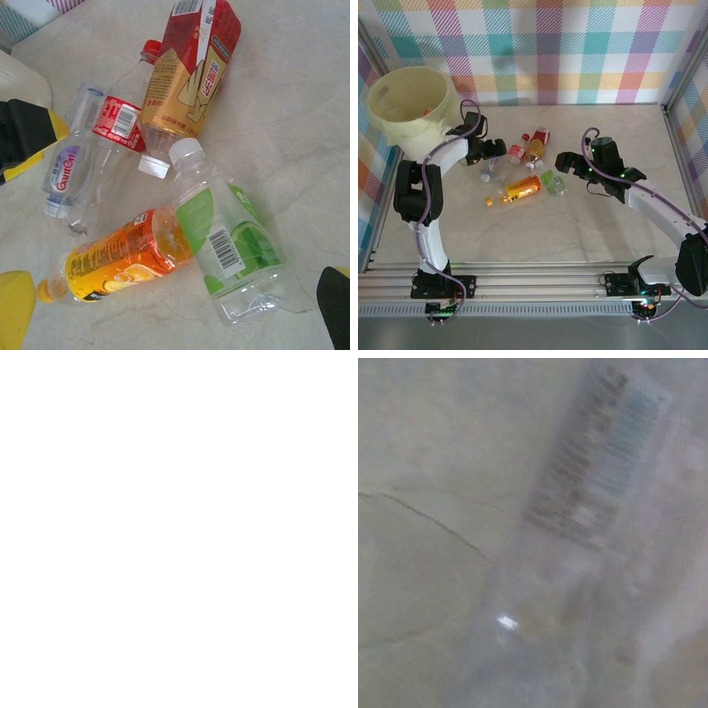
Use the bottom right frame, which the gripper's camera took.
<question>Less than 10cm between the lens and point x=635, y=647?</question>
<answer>No.</answer>
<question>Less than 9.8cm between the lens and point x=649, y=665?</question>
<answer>No.</answer>
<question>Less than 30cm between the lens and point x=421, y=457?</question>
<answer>Yes.</answer>
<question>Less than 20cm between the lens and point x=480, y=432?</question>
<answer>Yes.</answer>
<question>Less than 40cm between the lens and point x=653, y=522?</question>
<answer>Yes.</answer>
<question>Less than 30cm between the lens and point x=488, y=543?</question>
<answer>Yes.</answer>
